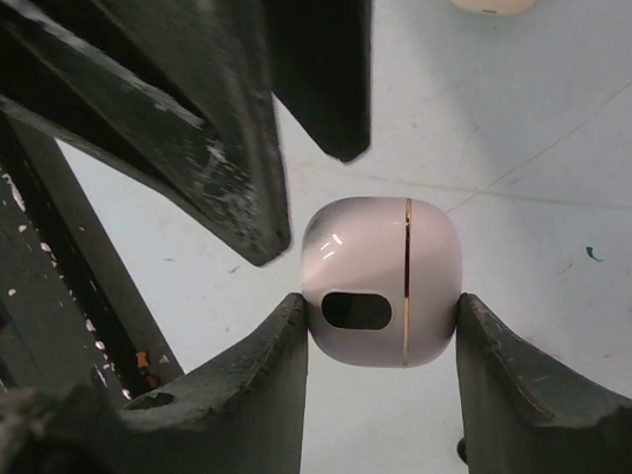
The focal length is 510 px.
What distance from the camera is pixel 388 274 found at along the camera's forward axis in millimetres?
129

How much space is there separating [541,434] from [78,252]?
31.8 centimetres

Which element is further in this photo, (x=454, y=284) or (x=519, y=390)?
(x=454, y=284)

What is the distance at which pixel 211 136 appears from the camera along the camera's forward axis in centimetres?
10.4

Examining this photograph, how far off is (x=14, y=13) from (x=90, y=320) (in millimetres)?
253

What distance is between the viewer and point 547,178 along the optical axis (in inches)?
11.39

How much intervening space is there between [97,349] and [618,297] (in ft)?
1.034

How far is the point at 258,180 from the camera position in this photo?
107mm

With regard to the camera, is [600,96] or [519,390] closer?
[519,390]

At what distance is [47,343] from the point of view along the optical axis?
32.5cm

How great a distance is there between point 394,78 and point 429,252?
0.202m

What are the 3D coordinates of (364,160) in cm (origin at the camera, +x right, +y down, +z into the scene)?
(3.0, -4.5, 30.3)

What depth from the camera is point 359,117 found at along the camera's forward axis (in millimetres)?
155

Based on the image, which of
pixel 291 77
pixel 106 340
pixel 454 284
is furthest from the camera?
pixel 106 340

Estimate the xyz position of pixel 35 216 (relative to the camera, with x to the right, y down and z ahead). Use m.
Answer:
(-0.166, -0.012, 0.329)

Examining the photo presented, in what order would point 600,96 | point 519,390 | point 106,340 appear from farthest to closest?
point 106,340 > point 600,96 > point 519,390

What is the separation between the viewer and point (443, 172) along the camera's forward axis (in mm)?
297

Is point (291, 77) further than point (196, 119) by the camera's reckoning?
Yes

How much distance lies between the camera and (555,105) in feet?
0.947

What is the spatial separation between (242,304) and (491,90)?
19.7 cm

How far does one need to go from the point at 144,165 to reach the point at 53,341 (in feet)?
0.828

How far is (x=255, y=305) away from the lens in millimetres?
312

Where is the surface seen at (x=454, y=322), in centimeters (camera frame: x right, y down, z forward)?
(3.9, 2.4, 13.8)
